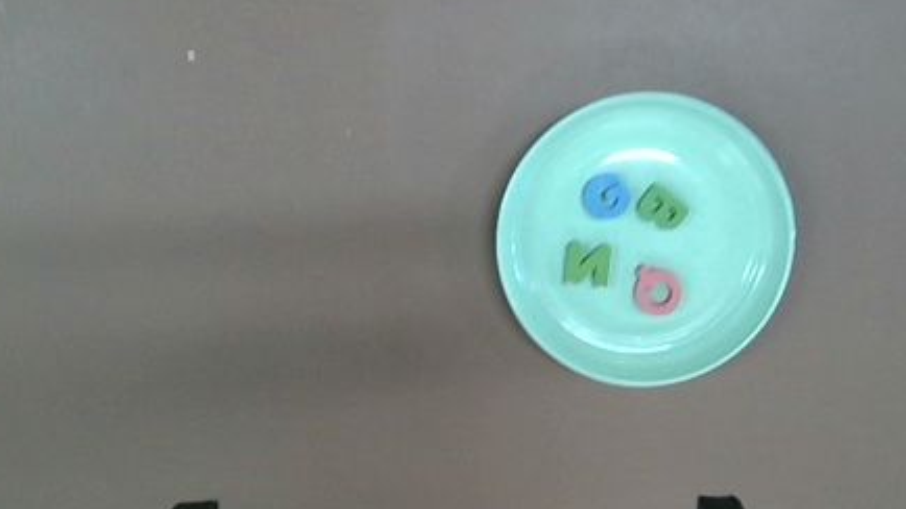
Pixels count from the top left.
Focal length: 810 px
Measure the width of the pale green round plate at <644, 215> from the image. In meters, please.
0.199

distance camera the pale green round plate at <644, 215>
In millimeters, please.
557

